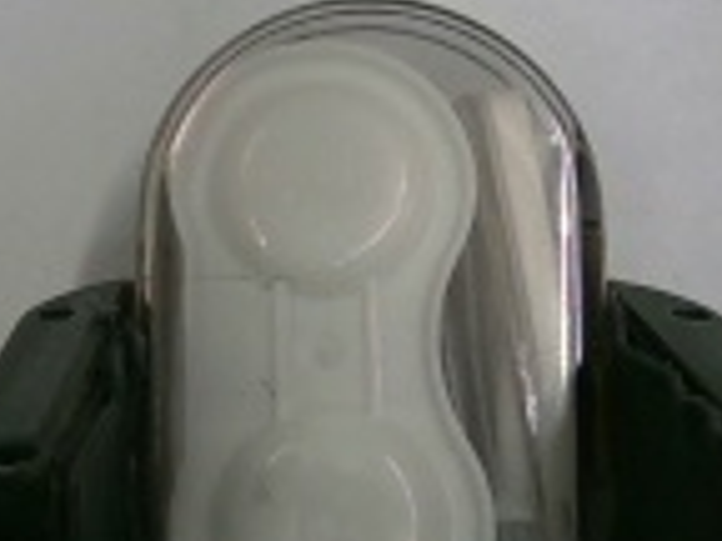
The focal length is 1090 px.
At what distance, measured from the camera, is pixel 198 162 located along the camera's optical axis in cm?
8.3

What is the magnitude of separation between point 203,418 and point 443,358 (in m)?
0.019

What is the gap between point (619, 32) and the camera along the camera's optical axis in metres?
0.132

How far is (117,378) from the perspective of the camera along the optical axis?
3.35 inches

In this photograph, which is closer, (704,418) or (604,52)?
(704,418)

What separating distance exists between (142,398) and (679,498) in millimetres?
42

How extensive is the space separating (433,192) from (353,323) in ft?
0.039

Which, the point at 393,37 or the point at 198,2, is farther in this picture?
the point at 198,2

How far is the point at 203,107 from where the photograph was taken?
0.278ft

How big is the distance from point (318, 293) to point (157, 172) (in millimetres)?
16

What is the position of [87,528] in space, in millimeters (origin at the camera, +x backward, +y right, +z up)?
(-74, -19, -18)

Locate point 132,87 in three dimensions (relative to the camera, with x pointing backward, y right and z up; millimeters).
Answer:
(-127, -27, 21)

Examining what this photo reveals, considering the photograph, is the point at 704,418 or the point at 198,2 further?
the point at 198,2

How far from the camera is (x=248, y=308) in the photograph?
8.1 cm

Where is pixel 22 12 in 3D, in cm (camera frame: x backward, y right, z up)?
(-12.9, -4.1, 3.1)

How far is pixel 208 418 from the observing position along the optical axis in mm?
78

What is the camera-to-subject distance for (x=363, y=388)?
0.263 feet

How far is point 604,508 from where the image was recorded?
9.0 cm

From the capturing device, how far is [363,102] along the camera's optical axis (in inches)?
3.36

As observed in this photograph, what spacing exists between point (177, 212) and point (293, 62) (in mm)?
15
